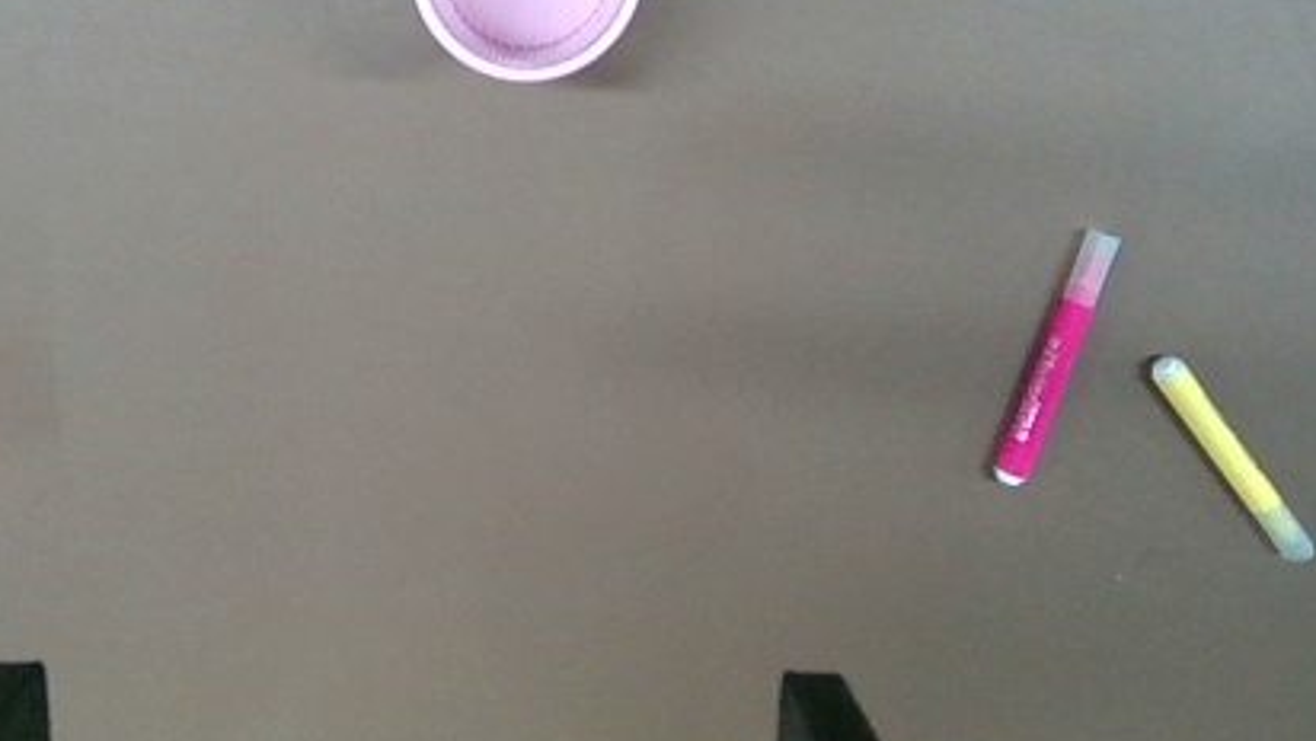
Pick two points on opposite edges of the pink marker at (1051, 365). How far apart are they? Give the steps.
Real size ≈ 13.2 cm
Edge pixels: (1008, 485), (1101, 233)
Size in pixels = sqrt((1101 - 1008)^2 + (485 - 233)^2) = 269 px
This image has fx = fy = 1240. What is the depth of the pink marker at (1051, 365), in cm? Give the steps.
Depth = focal length * real size / size in pixels = 1240 * 13.2 / 269 = 60.8 cm
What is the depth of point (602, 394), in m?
0.622
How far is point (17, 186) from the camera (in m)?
0.604
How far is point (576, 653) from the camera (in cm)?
65.8
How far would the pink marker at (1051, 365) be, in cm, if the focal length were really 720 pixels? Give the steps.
Depth = focal length * real size / size in pixels = 720 * 13.2 / 269 = 35.3 cm
